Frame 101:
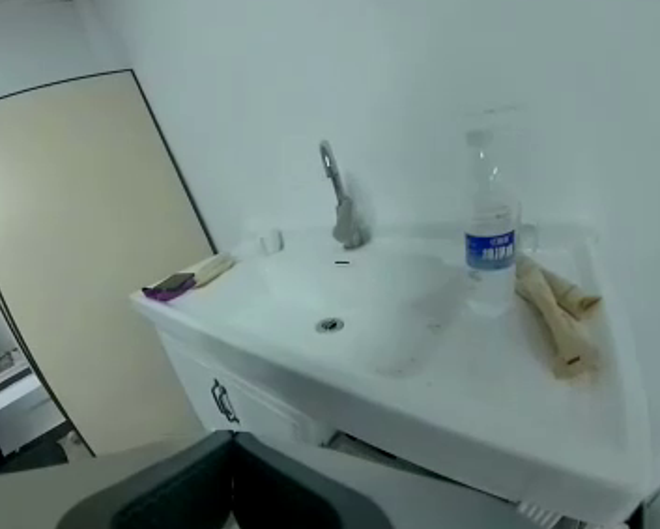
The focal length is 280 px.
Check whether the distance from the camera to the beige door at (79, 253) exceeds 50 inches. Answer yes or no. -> No.
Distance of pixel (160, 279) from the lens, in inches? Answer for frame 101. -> Its depth is about 39.8 inches.
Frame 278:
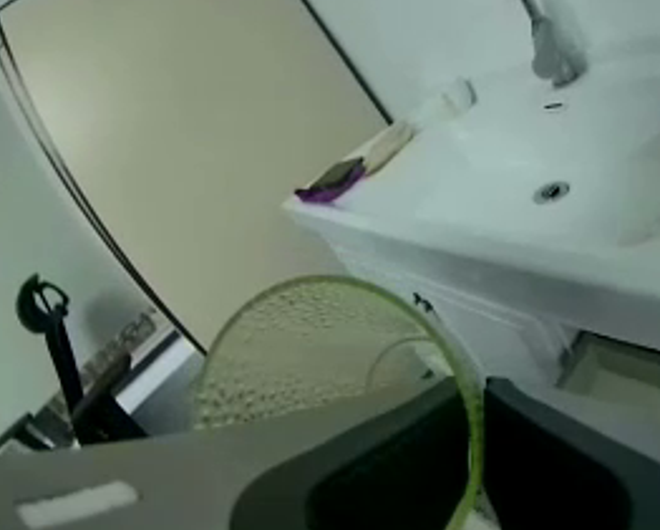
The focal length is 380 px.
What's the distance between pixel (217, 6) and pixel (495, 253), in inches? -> About 48.6 inches.
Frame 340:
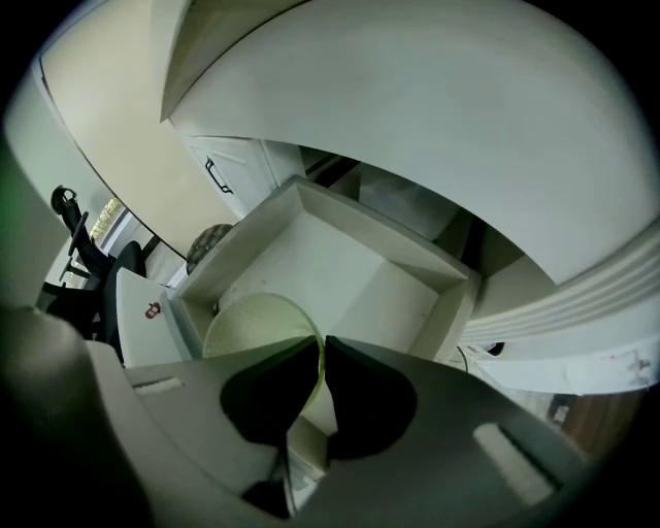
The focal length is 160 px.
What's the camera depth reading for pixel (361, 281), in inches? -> It's roughly 7.1 inches from the lens.
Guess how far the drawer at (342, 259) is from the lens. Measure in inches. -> The camera is 7.7 inches from the drawer at (342, 259).
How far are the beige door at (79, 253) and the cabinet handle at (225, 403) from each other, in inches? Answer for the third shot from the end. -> Looks like 32.2 inches.
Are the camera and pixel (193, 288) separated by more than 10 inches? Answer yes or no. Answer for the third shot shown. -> No.
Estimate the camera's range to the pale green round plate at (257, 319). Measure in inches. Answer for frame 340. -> About 4.9 inches from the camera.
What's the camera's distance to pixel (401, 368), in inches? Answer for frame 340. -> It's roughly 2.5 inches from the lens.
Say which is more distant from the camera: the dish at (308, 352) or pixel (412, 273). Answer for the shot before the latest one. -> Pixel (412, 273) is deeper.
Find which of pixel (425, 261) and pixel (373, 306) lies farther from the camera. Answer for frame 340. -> That would be pixel (373, 306).
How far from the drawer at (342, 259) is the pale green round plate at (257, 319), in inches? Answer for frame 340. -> approx 4.6 inches
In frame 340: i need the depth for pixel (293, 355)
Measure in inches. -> It's roughly 3.0 inches from the lens.
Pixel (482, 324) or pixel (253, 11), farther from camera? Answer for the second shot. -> The more distant is pixel (253, 11).
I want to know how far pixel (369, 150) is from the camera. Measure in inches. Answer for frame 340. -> Close to 2.9 inches.
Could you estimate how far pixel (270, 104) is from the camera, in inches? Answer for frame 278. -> It's roughly 45.5 inches from the lens.
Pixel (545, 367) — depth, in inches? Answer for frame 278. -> Its depth is about 18.2 inches.
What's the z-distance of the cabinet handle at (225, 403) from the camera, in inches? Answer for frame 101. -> The cabinet handle at (225, 403) sits about 23.5 inches away.
